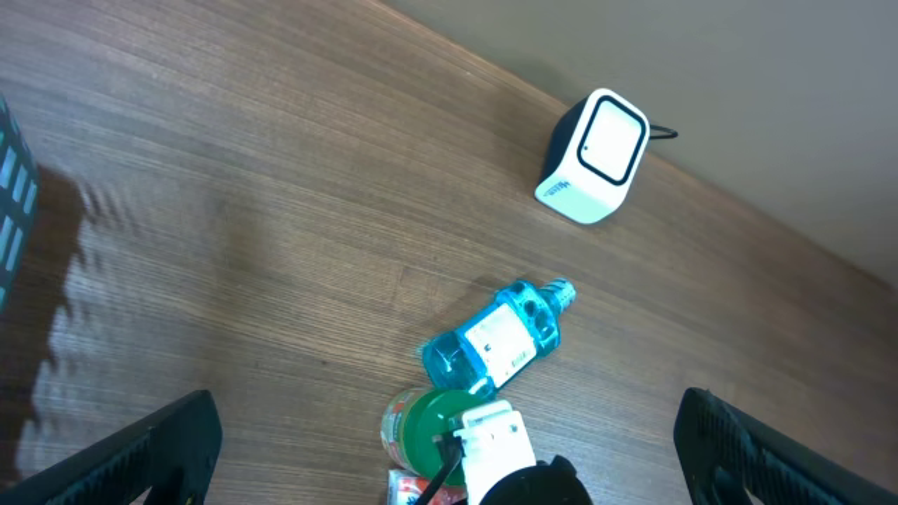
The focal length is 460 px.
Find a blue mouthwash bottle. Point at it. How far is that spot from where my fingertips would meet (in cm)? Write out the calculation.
Where the fingertips would meet: pixel (445, 414), depth ≈ 9.5 cm
Blue mouthwash bottle: pixel (474, 357), depth ≈ 40.3 cm
Forward = object depth - fingertip depth = 40.3 - 9.5 = 30.8 cm
Right of the fingertips ≈ 2.3 cm
Down from the fingertips ≈ 5.8 cm
Total distance = sqrt(forward^2 + right^2 + down^2) = sqrt(30.8^2 + 2.3^2 + 5.8^2) = 31.4 cm
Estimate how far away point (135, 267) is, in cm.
33.9
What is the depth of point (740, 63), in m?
0.50
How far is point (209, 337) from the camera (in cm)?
34.8
